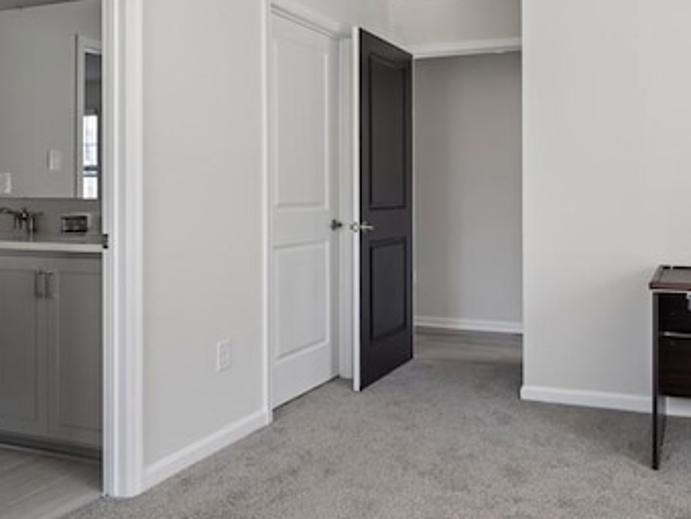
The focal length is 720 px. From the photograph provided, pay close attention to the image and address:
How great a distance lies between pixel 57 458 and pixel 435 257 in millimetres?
3259

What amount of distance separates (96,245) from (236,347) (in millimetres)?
756

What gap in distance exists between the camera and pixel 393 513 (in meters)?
2.52

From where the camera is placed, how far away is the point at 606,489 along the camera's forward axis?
8.53ft

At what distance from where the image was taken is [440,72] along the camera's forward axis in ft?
18.3

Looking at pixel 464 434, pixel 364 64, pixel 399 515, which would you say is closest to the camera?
pixel 399 515

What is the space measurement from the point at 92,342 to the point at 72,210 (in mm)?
1055

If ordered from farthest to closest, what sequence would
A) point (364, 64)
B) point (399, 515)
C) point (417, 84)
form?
point (417, 84) → point (364, 64) → point (399, 515)

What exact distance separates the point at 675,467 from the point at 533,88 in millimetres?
1939

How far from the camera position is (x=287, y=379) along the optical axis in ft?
12.7

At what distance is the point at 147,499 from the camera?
108 inches

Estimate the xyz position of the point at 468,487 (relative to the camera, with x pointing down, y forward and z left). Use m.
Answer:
(0.84, 2.69, -0.46)

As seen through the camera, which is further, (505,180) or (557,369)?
(505,180)

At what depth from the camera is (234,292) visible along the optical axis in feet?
10.8

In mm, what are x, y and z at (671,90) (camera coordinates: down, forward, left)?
(-823, 3266, -1593)

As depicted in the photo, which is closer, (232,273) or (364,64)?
(232,273)

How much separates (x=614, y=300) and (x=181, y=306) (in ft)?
6.71

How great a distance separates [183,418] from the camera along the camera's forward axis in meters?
3.04

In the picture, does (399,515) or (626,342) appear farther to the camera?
(626,342)

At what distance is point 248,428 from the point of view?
3411 mm

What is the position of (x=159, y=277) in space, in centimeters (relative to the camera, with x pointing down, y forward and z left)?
(6, 286, 68)

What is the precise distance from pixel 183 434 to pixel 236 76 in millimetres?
1514

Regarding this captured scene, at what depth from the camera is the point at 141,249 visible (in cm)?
274
